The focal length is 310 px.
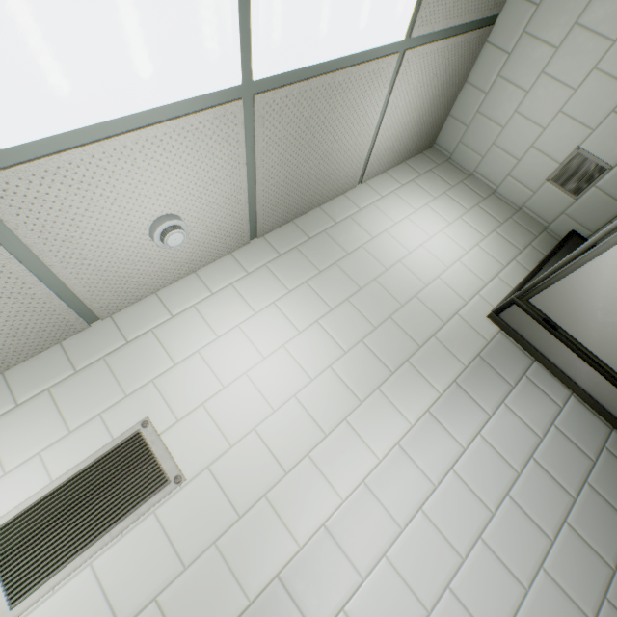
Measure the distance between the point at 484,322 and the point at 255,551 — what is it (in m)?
1.74

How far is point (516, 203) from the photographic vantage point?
8.39 feet

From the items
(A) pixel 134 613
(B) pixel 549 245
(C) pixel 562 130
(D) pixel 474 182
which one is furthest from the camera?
(D) pixel 474 182

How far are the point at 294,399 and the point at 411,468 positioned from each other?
2.11 feet

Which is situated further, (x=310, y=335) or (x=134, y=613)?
(x=310, y=335)

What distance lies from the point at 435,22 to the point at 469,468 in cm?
234

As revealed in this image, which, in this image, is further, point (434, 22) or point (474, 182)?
point (474, 182)

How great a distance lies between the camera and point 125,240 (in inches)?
53.8

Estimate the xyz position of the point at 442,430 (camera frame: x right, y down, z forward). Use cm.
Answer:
(69, 63, 158)

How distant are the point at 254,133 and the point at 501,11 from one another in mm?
1987

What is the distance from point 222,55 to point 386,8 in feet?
2.83

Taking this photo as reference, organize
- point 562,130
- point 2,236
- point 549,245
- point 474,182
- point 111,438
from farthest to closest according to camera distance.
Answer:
point 474,182
point 549,245
point 562,130
point 111,438
point 2,236

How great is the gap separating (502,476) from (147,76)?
7.23ft

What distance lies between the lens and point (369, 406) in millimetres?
1593

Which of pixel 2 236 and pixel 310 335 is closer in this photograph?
pixel 2 236

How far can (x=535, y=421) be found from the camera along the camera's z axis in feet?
5.48

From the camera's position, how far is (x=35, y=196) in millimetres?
1014

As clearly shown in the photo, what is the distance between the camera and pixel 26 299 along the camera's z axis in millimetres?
1256

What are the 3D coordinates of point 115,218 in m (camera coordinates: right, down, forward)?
(-0.79, -0.37, 1.26)

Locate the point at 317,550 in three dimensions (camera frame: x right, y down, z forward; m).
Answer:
(0.04, 1.00, 1.27)

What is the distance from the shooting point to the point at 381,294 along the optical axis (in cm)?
195

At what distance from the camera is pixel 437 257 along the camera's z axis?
216 centimetres

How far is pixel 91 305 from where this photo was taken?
4.93 feet
